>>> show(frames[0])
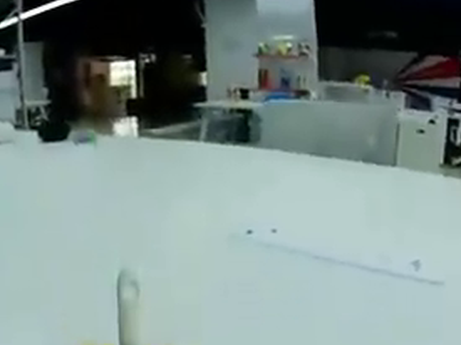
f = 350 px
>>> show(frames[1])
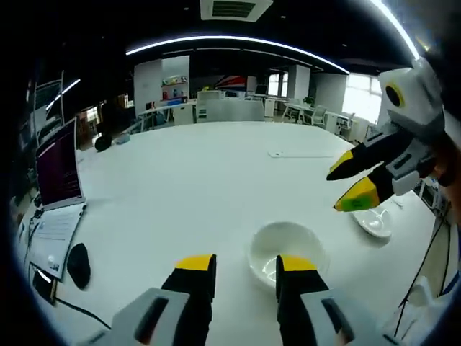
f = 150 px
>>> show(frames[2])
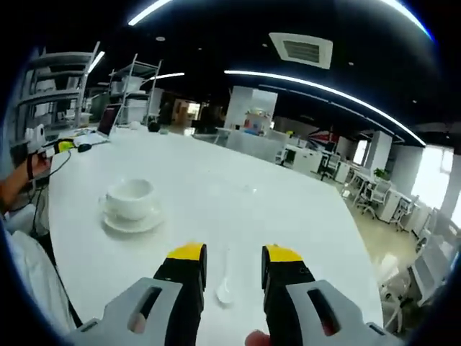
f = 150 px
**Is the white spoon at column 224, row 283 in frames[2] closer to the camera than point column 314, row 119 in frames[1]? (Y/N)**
Y

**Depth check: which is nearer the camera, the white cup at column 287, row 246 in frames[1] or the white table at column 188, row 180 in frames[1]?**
the white cup

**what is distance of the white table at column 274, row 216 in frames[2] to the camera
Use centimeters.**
41.9 cm

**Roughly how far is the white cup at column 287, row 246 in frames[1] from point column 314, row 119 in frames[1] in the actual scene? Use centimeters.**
399.5 cm

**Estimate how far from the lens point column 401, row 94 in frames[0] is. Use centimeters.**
476.8 cm

